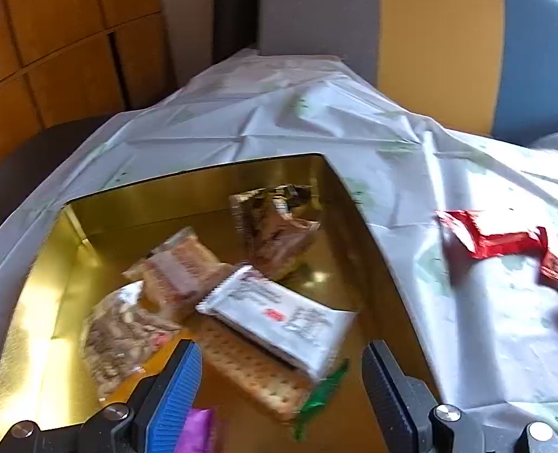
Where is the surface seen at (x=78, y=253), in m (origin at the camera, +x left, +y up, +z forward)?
(0.214, -0.025, 0.315)

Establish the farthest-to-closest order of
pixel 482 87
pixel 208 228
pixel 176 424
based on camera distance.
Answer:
pixel 482 87 → pixel 208 228 → pixel 176 424

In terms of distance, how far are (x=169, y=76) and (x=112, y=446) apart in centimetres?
151.9

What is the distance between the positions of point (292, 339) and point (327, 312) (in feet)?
0.095

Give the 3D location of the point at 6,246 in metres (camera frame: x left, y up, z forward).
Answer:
(0.361, -0.017, 0.343)

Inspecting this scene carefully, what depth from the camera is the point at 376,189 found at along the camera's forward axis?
35.2 centimetres

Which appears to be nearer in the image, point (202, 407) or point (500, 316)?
point (202, 407)

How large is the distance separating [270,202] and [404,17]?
2.872 ft

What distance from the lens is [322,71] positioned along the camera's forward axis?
0.729m

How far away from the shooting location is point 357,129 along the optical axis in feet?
1.502

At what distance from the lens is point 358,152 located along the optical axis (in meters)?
0.411

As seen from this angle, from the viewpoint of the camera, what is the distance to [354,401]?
189mm

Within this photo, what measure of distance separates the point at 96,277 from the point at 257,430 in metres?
0.210

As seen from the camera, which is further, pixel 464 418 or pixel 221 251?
pixel 221 251

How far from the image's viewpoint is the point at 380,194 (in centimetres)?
34.5

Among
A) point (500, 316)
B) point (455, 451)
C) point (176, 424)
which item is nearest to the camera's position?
point (455, 451)

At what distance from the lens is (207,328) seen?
21.4 cm

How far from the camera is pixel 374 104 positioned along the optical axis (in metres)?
0.540

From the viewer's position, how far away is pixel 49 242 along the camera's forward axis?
0.867 ft

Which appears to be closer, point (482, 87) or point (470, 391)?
point (470, 391)

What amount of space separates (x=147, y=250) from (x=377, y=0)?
0.939 m

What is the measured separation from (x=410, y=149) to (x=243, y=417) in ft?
1.189

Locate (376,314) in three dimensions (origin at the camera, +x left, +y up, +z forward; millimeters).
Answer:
(-70, -62, 227)
